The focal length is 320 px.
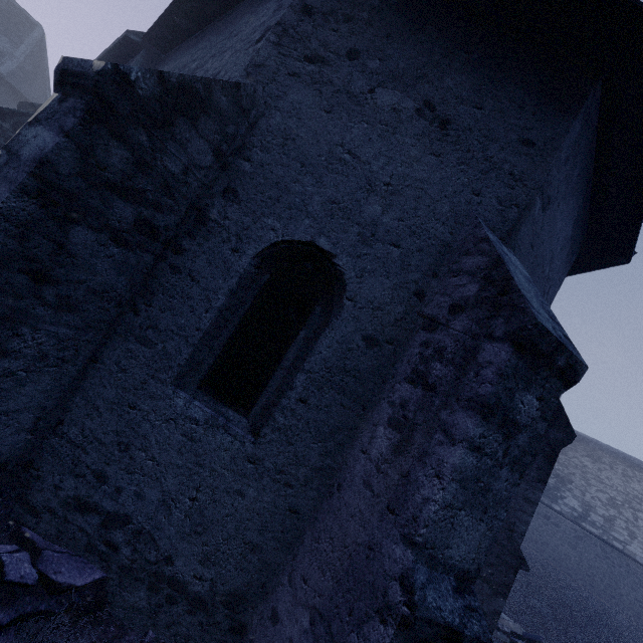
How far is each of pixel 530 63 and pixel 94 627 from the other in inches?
269

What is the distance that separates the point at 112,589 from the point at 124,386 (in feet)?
5.79

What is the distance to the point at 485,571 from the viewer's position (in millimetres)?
4410

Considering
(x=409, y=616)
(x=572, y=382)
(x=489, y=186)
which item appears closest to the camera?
(x=409, y=616)

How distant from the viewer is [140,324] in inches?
123

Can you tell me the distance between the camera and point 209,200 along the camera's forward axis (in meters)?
3.29

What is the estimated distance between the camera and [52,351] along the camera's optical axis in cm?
271

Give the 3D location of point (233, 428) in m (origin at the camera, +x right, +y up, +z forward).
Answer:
(-0.83, -1.01, 3.02)

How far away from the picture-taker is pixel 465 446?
208 centimetres

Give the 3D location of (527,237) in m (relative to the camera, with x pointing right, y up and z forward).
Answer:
(2.32, 0.94, 3.61)

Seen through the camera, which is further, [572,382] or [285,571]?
[285,571]

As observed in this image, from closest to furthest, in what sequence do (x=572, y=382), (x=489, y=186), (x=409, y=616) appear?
(x=409, y=616) → (x=572, y=382) → (x=489, y=186)

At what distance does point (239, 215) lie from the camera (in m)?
3.27

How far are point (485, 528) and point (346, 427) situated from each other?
129cm

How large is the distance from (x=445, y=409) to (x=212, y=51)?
5.82 m

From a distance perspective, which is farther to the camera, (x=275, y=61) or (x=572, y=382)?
(x=275, y=61)

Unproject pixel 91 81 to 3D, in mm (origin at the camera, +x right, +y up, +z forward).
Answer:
(-1561, 1629, 2186)

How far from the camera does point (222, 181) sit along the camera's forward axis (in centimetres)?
331

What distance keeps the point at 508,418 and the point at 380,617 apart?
1.48m

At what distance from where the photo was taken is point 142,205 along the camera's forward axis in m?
2.78

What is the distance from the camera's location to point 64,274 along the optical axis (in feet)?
8.30

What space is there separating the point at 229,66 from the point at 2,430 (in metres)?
4.41

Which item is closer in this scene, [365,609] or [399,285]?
[365,609]
